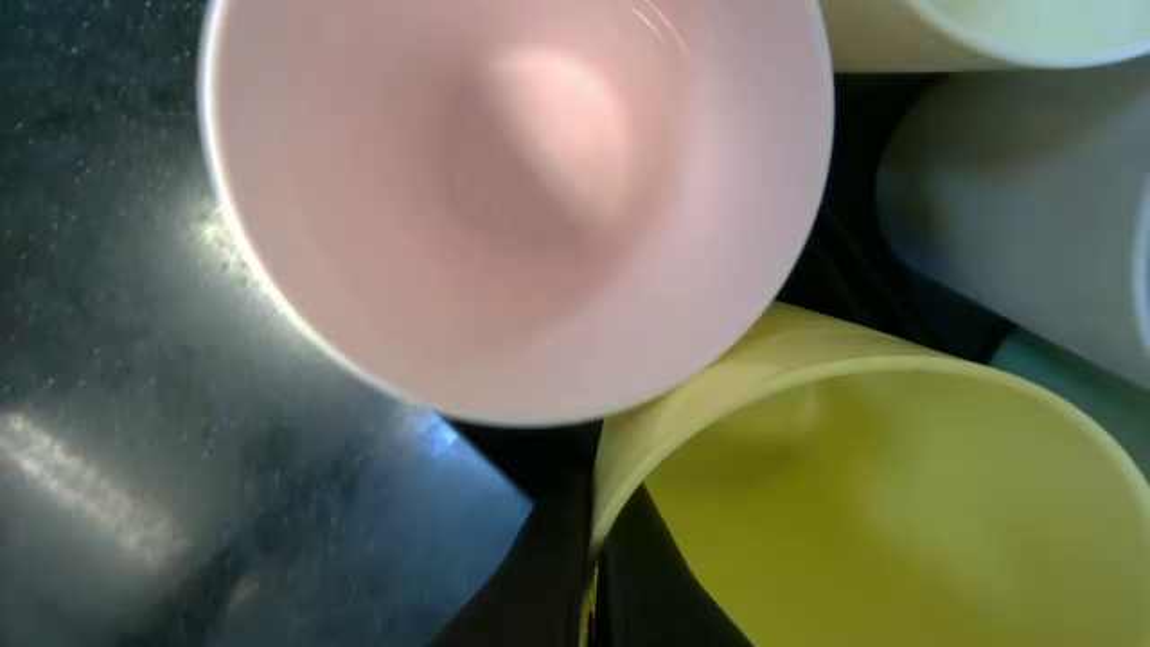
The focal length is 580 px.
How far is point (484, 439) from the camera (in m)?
0.174
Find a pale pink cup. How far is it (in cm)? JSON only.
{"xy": [521, 171], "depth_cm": 13.6}
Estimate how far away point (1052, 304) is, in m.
0.107
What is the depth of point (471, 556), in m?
0.183
